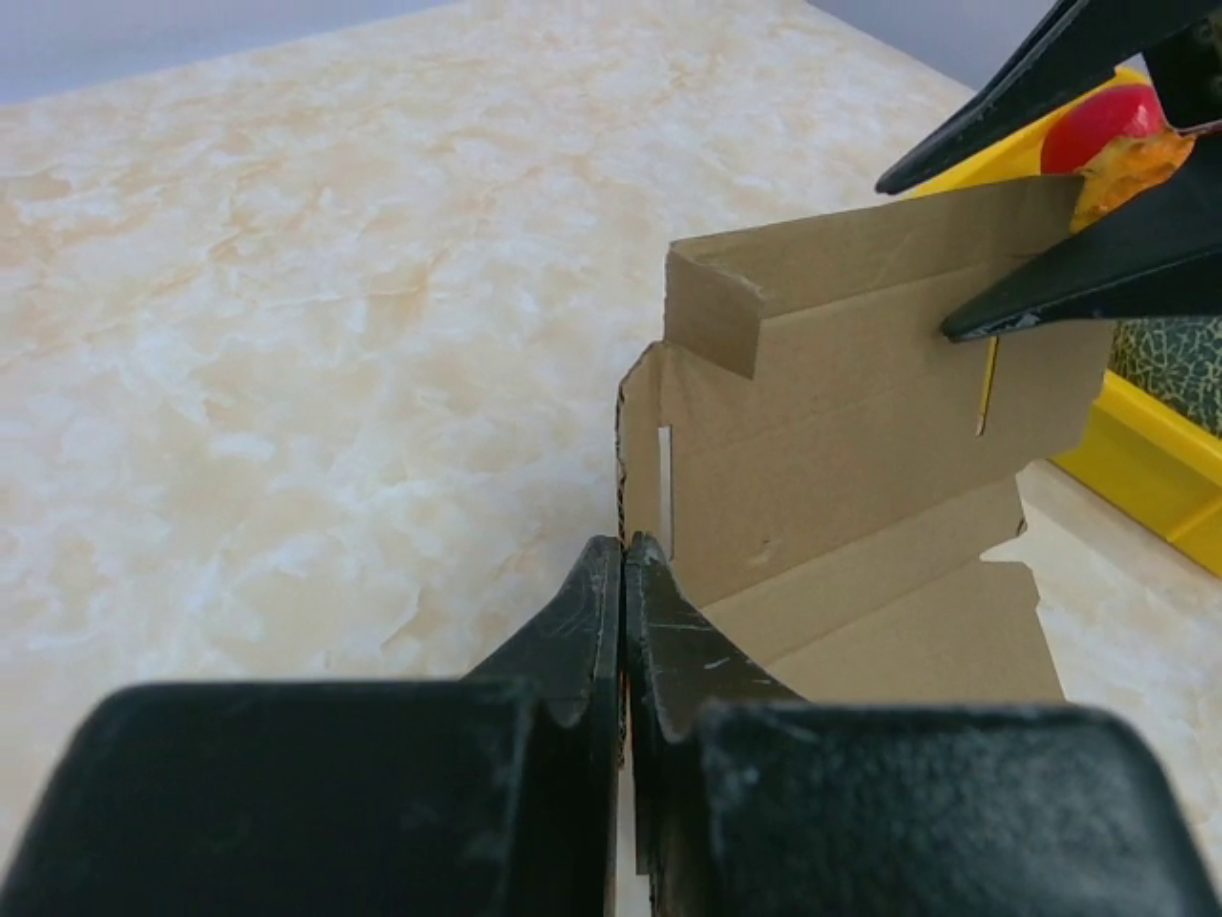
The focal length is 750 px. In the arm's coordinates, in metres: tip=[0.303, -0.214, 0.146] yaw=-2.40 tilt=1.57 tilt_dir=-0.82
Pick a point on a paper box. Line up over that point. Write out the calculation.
Paper box: at (812, 476)
Spot straight below the gripper: (573, 768)
Error right in the picture ≈ 0.056 m
Error up in the picture ≈ 0.049 m
Picture right, in the arm's axes = (cos(yaw), sin(yaw)) = (cos(-2.40), sin(-2.40)) = (-0.737, -0.675)
Picture up, in the arm's axes = (-sin(yaw), cos(yaw)) = (0.675, -0.737)
Move = error right × picture right + error up × picture up = 0.056 × (-0.737, -0.675) + 0.049 × (0.675, -0.737) = (-0.008, -0.074) m
New position = tip + move = (0.303, -0.214) + (-0.008, -0.074) = (0.295, -0.288) m
Distance to move = √((-0.008)² + (-0.074)²) = 0.074 m
Lined up before moving (within 0.02 m)? 0.074 ≥ 0.02, so no
